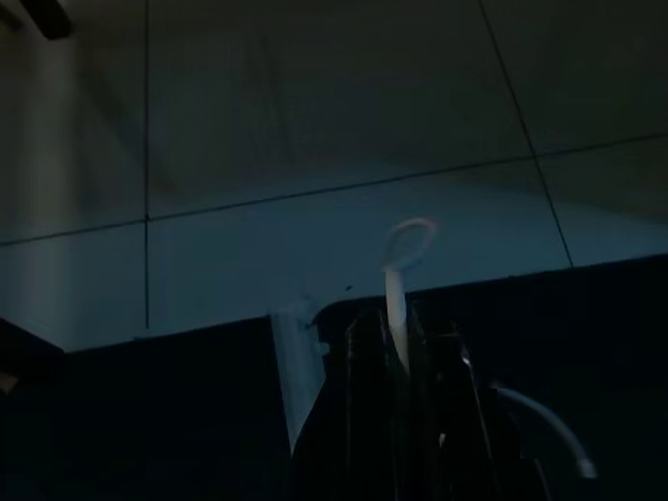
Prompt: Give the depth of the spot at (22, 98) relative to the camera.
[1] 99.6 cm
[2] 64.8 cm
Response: [1]

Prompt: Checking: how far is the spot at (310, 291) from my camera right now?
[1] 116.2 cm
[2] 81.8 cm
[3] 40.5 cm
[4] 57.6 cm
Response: [2]

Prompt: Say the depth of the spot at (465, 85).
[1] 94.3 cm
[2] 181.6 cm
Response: [1]

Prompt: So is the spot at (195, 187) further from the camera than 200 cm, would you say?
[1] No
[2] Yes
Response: [1]

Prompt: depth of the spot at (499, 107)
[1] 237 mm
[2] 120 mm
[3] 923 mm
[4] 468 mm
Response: [3]

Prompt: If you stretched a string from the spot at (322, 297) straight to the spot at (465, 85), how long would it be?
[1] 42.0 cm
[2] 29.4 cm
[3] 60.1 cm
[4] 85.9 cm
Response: [1]

